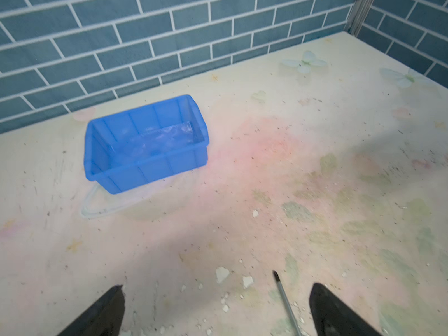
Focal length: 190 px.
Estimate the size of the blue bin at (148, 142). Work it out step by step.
Actual size ≈ 19.9 cm
Edges: (83, 162), (207, 128)
Size in pixels = sqrt((207 - 83)^2 + (162 - 128)^2) = 129 px
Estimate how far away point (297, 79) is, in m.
0.467
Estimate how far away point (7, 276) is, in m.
0.263
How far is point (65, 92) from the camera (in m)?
0.450
